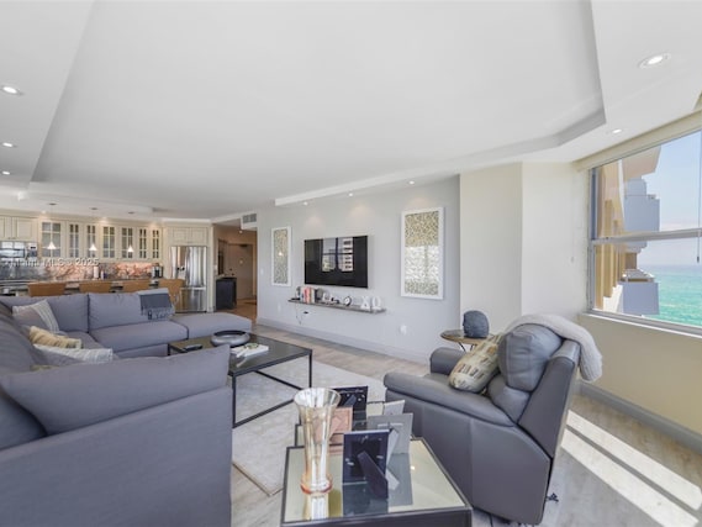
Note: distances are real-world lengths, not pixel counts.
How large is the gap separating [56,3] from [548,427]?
2743 millimetres

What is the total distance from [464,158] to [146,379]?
3.46 metres

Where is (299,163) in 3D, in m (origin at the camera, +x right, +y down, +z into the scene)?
(-0.61, -1.15, 3.74)

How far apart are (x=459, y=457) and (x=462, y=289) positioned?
2323 mm

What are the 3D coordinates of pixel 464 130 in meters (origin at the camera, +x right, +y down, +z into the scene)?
(0.97, -1.15, 2.87)

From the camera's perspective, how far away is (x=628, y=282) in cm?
315

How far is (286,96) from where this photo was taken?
2.20 meters

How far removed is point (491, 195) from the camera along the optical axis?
3588 millimetres

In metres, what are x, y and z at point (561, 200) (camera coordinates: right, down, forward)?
(2.16, -0.65, 3.47)

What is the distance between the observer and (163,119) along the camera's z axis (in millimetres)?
2519

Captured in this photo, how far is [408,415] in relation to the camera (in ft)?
4.42

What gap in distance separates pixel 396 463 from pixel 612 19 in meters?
2.13

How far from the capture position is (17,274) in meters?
6.40

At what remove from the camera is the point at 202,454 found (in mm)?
1413

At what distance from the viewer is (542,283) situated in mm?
3418

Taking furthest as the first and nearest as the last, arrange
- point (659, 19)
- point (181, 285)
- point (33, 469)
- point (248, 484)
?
1. point (181, 285)
2. point (248, 484)
3. point (659, 19)
4. point (33, 469)

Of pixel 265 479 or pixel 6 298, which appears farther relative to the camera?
pixel 6 298

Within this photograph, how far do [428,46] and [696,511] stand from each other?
9.37 feet

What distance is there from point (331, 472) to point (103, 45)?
2.35 m

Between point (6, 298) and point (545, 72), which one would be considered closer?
point (545, 72)

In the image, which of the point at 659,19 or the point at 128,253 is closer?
the point at 659,19

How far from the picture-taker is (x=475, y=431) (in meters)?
1.67

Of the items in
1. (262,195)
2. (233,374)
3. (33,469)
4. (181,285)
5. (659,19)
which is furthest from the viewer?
(181,285)
